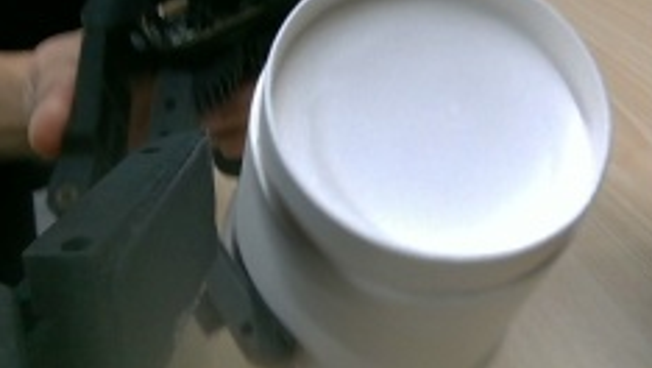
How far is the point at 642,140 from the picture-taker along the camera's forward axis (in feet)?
0.96

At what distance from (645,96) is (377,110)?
276 millimetres

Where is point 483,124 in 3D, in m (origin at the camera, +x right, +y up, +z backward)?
(0.027, 0.010, -0.101)

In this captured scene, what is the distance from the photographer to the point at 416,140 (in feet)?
0.33

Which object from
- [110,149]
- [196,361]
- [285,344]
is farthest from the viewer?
[196,361]

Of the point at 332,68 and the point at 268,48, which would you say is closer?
the point at 332,68

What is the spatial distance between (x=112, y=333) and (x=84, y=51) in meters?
0.12

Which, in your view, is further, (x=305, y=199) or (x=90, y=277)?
(x=305, y=199)

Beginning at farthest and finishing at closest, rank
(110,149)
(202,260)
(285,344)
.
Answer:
1. (110,149)
2. (285,344)
3. (202,260)

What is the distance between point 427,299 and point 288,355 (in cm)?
5.1

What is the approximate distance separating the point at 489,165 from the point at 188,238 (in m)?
0.05

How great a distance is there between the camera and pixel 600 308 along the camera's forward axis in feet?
0.77

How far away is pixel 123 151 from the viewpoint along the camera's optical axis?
0.17 metres

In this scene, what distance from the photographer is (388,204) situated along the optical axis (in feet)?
0.31

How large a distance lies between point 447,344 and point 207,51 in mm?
107

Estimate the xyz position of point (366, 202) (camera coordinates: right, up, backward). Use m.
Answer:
(0.006, -0.003, -0.095)

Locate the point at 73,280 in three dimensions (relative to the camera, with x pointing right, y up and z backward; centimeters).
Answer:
(-2.6, -1.0, -6.6)

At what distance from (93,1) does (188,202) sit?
4.79 inches

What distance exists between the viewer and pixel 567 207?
0.305 ft

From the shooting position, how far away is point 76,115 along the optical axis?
0.514ft

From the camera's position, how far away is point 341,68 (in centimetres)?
10.2

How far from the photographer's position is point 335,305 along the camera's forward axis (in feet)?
0.37
